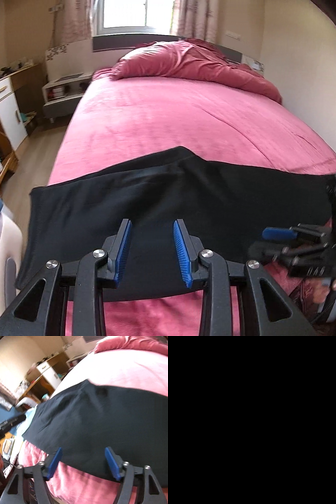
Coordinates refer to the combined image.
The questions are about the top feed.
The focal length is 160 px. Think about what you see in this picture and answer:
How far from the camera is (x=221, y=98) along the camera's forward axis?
0.754 m

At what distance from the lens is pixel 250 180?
0.309m

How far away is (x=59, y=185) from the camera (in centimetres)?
23.6

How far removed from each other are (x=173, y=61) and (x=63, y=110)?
43.90 inches

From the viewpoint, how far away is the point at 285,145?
48.5cm

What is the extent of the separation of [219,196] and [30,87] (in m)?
2.121

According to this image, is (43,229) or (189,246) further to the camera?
(43,229)

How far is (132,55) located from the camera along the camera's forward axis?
89.0cm

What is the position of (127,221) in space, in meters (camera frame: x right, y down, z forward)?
(-0.029, 0.040, 0.110)

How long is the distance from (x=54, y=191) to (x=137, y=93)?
0.578 metres

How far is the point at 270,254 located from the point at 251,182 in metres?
0.197

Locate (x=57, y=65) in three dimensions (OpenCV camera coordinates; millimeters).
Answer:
(-1128, -1143, 1141)

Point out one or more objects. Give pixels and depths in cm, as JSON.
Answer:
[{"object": "pink bed", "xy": [168, 116], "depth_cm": 48.4}]

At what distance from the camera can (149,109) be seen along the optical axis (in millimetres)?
518

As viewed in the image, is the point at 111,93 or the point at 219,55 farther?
the point at 219,55

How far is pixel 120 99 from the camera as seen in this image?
0.584 metres

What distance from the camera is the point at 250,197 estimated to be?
27.6cm

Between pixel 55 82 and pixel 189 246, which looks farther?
pixel 55 82
